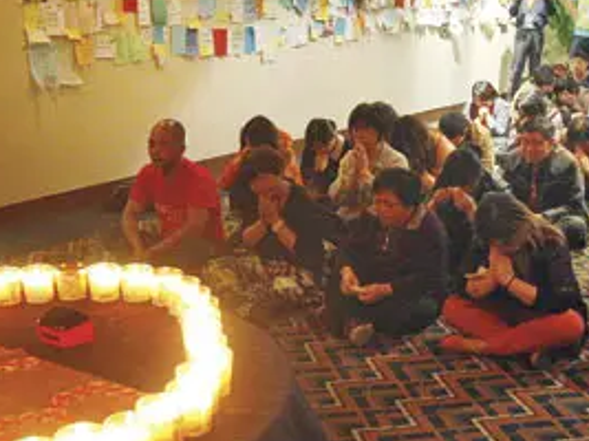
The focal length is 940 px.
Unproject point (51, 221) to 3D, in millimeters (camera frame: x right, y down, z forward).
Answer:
(-1661, 17, 6759)

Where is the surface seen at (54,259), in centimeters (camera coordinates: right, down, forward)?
(-121, 20, 497)

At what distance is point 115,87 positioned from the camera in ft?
23.7

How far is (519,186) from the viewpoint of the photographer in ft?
18.7

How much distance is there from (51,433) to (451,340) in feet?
8.53

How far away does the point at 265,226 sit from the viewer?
4.79 metres

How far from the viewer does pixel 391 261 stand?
14.3 feet

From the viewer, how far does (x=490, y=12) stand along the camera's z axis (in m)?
12.2

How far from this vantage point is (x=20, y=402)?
6.67 feet

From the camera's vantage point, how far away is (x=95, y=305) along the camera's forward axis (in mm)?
2636

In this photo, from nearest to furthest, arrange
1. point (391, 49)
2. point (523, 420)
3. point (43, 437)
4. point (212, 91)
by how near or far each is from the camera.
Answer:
point (43, 437) → point (523, 420) → point (212, 91) → point (391, 49)

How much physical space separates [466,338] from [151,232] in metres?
1.72

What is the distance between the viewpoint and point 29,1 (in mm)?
6563

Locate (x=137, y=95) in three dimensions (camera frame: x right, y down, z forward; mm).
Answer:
(-1170, -938, 7405)

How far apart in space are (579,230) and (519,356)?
172 cm

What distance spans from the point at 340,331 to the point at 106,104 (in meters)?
3.49

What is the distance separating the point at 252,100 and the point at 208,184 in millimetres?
3683

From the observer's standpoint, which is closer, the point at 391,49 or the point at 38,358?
the point at 38,358

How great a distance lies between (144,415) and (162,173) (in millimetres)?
3118

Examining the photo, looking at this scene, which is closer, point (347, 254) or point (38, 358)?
point (38, 358)

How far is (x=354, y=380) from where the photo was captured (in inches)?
155

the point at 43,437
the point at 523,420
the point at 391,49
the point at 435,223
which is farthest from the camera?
the point at 391,49

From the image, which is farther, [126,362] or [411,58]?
[411,58]
